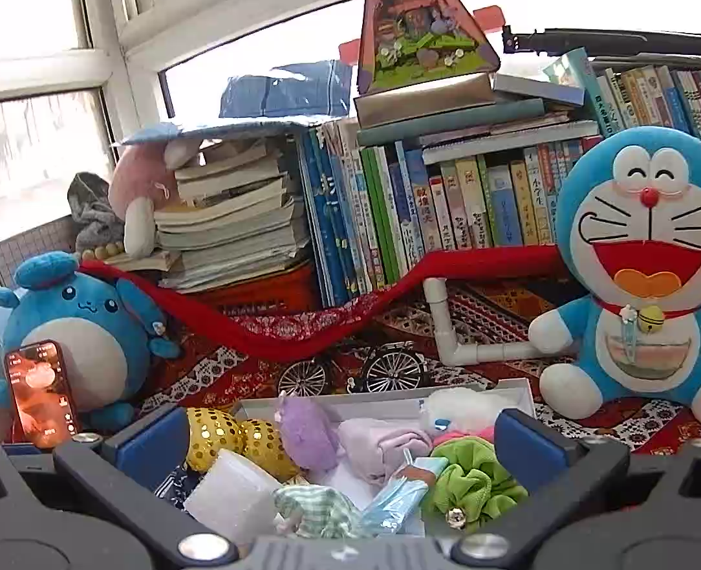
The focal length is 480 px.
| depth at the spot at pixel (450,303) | 56 centimetres |
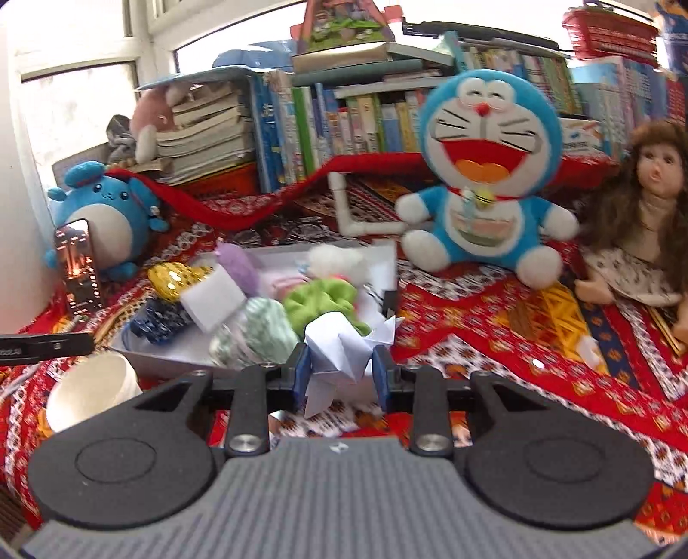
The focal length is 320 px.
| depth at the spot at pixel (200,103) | 49 centimetres |
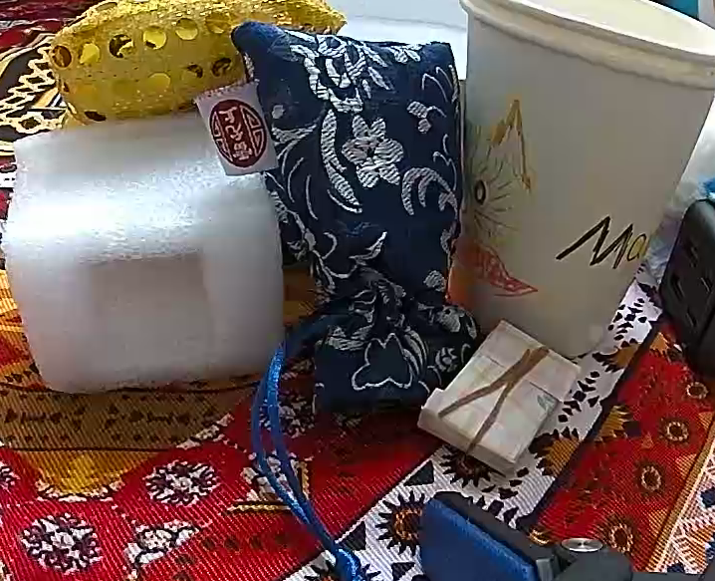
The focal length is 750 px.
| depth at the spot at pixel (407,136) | 18 centimetres |
